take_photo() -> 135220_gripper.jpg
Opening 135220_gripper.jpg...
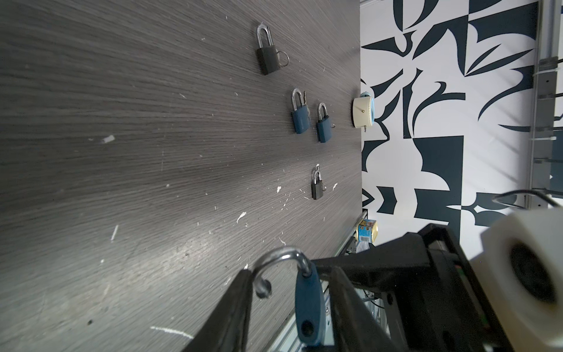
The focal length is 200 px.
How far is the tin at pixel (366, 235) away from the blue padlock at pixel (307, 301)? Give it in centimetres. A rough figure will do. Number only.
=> 59
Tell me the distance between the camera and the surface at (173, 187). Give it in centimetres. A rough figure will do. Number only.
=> 16
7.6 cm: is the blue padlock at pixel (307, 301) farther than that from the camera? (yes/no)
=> Yes
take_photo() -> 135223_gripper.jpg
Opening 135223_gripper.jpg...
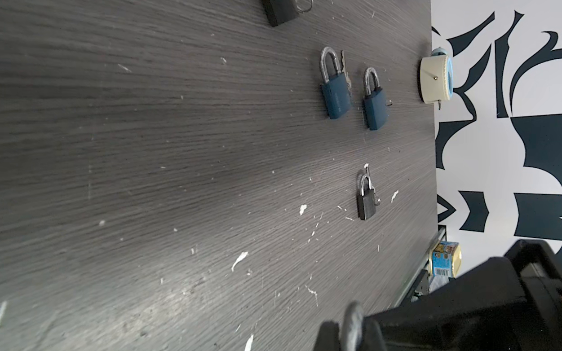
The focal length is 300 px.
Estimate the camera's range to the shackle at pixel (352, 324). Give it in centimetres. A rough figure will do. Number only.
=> 8
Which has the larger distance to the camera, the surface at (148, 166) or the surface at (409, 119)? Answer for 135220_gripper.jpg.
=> surface at (409, 119)
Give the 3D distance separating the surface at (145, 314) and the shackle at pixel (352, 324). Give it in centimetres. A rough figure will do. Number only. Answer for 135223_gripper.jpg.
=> 13
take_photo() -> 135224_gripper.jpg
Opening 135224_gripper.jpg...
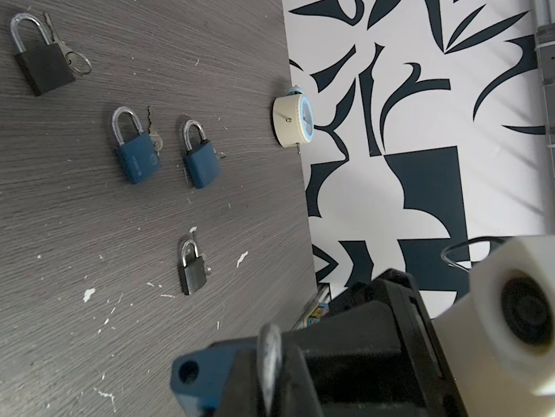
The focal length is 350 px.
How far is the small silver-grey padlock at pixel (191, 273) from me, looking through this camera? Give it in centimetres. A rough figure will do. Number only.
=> 38
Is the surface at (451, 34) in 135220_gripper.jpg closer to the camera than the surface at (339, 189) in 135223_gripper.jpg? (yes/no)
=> No
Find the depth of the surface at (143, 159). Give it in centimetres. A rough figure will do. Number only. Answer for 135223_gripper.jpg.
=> 18
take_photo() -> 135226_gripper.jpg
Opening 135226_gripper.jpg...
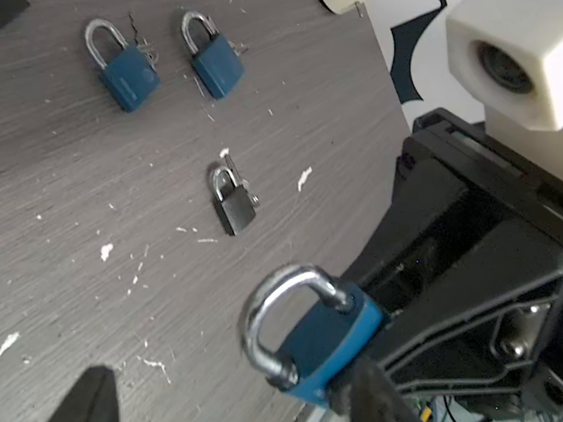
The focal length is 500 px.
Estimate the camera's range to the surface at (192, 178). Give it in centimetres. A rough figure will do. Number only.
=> 39
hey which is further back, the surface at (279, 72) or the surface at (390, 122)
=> surface at (390, 122)
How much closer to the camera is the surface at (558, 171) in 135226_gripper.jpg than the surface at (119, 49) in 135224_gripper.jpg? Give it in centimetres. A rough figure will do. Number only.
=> 13
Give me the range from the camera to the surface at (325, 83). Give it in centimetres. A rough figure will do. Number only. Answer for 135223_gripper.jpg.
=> 29
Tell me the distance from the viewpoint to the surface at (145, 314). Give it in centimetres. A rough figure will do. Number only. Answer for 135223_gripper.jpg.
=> 18
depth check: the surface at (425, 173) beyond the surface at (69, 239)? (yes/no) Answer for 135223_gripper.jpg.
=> Yes
